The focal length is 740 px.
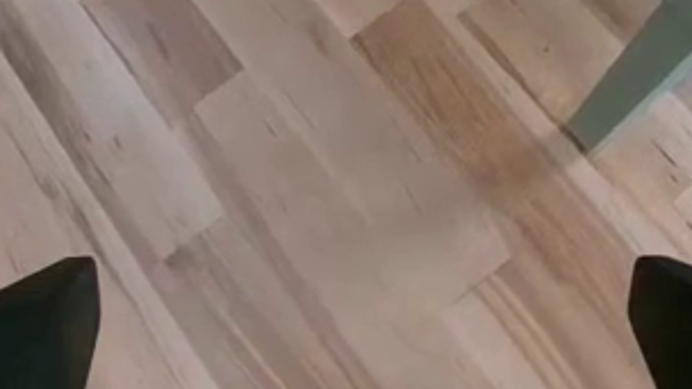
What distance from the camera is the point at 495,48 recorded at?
325 mm

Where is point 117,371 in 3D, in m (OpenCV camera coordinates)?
(-0.096, 0.074, 0.306)

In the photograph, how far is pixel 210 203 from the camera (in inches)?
12.59

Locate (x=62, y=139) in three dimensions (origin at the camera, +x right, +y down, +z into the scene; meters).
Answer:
(-0.131, -0.025, 0.333)

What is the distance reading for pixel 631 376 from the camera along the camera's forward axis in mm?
290

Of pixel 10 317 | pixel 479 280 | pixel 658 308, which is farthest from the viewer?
pixel 479 280

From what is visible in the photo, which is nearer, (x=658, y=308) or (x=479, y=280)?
(x=658, y=308)

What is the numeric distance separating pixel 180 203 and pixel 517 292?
146 mm

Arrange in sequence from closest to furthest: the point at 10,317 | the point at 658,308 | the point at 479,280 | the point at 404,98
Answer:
the point at 10,317 → the point at 658,308 → the point at 479,280 → the point at 404,98

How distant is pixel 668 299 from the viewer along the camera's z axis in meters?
0.100

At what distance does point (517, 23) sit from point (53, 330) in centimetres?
27.9

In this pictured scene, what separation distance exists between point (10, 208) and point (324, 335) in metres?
0.154

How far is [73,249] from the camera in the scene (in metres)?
0.320

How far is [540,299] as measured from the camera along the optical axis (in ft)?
0.982

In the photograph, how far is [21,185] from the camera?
1.081 feet

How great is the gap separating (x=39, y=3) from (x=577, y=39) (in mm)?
254

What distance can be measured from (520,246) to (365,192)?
6.7 centimetres

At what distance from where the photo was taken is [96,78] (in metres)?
0.339

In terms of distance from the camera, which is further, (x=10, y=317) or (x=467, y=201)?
(x=467, y=201)

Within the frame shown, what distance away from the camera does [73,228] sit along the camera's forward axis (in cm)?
32.2

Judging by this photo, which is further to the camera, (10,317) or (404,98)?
(404,98)

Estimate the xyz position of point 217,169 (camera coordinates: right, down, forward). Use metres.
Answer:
(-0.057, -0.011, 0.323)

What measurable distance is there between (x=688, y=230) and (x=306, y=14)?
18.6 cm
